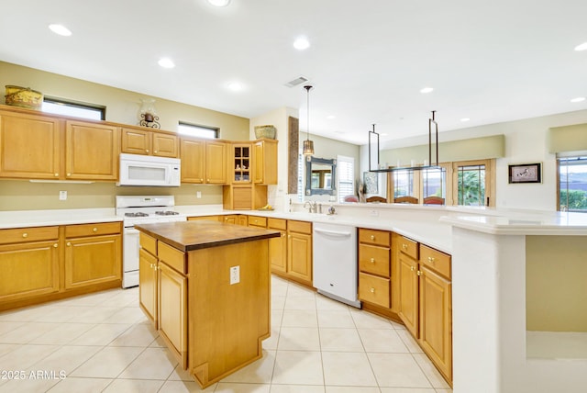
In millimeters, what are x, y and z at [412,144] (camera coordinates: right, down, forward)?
(3274, -1428, 6879)

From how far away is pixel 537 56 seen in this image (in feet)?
8.99

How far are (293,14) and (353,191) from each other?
620 centimetres

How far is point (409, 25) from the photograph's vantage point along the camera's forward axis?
2250 millimetres

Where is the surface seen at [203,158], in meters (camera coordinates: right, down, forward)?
(-1.53, -0.64, 4.21)

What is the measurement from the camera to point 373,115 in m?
4.93

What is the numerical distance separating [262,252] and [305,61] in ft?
7.49

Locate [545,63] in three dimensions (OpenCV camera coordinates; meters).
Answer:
(2.92, -1.54, 2.89)

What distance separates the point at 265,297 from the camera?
1.88 metres

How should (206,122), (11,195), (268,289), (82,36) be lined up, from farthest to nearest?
1. (206,122)
2. (11,195)
3. (82,36)
4. (268,289)

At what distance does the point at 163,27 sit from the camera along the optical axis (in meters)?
2.29

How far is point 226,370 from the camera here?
166 centimetres

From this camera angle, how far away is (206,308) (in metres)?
1.55

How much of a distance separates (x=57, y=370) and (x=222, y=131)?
3.91 meters

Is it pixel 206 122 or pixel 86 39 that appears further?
pixel 206 122

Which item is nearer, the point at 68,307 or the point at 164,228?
the point at 164,228

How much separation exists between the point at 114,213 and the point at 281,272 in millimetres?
2537

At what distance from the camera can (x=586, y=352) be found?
1034 mm

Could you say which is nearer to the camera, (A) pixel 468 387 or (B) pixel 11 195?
(A) pixel 468 387

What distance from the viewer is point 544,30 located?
230cm

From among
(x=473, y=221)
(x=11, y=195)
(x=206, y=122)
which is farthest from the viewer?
(x=206, y=122)

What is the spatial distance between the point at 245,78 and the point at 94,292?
3.30 metres

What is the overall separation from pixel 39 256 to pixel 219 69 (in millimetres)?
2883
